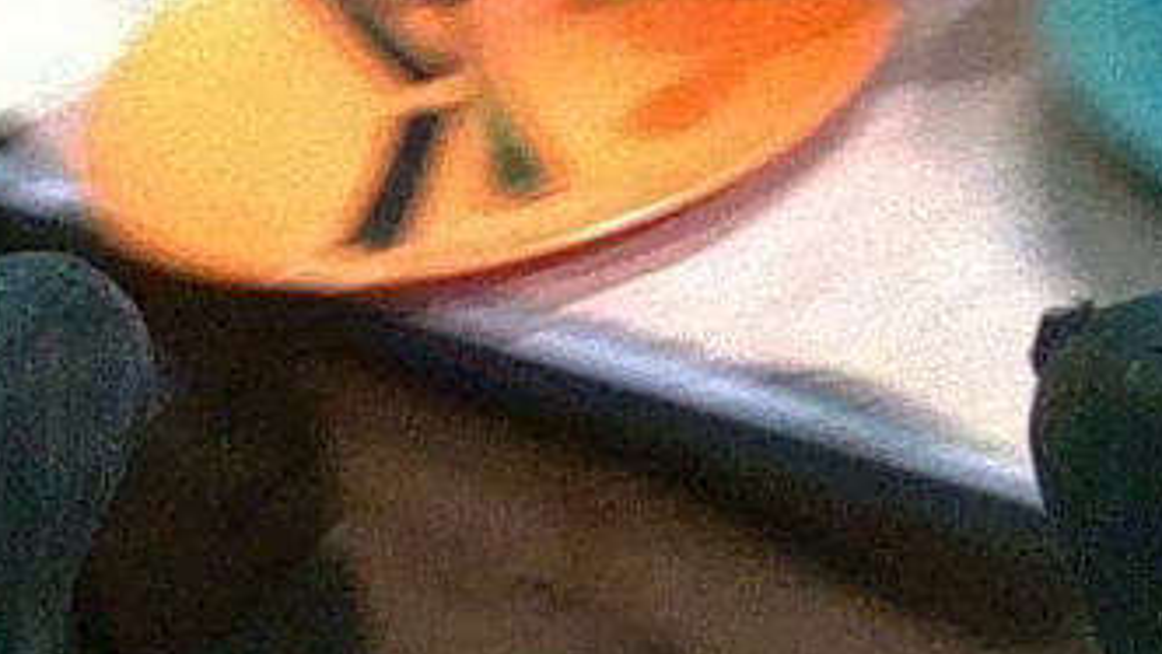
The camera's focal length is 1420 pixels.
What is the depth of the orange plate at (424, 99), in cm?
37.4
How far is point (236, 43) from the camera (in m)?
0.420
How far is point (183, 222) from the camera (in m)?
0.337
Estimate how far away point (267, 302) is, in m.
0.323
